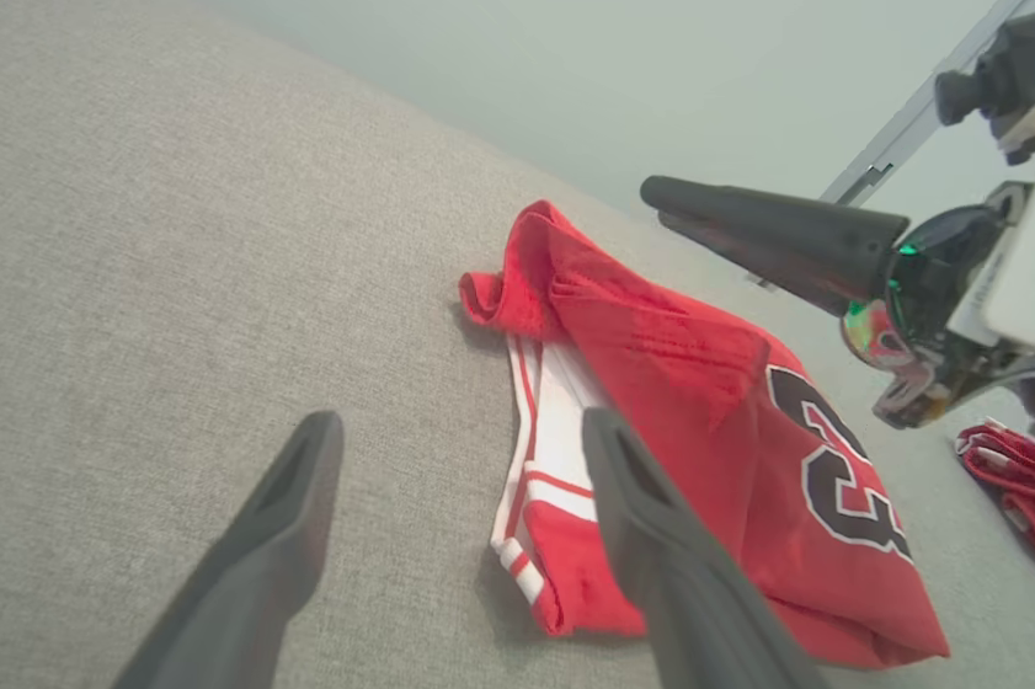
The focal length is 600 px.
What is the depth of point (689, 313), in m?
0.26
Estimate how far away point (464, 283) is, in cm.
26.1
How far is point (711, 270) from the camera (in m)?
0.49
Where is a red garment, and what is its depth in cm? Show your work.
Position in the image: (748, 438)
Edge pixels: (516, 221), (946, 647)
Span in pixels = sqrt((946 - 516)**2 + (647 - 221)**2) = 605 px
Real span ~ 25.3 cm
Distance = focal length * real span / span in pixels = 600 * 25.3 / 605 = 25.1 cm
